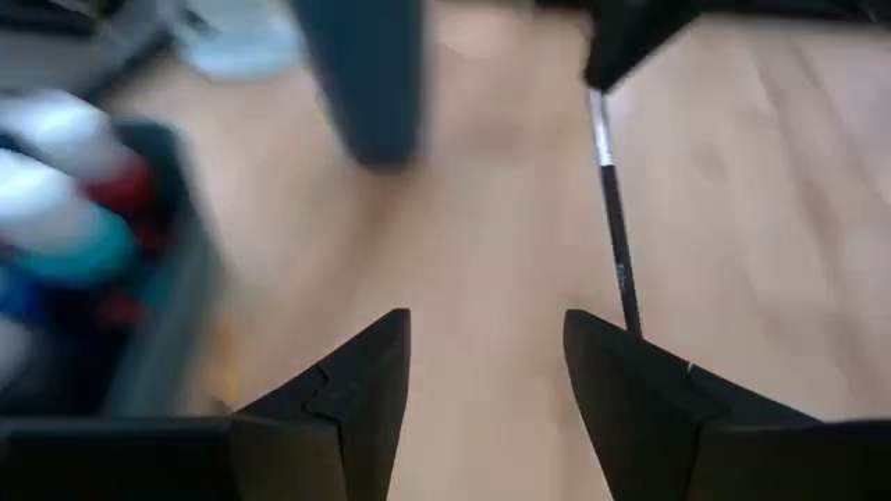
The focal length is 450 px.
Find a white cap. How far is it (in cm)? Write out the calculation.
Pixel: (50, 220)
Edges: (50, 167), (50, 253)
Span in the image = 253 - 167 = 86 px
Real span ≈ 3.0 cm
Depth = focal length · real span / span in the image = 450 · 3.0 / 86 = 15.7 cm
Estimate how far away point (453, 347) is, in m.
0.219
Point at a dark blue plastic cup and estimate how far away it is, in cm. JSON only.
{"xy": [364, 34], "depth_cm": 22.8}
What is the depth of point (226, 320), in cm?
23.3
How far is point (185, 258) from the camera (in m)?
0.201
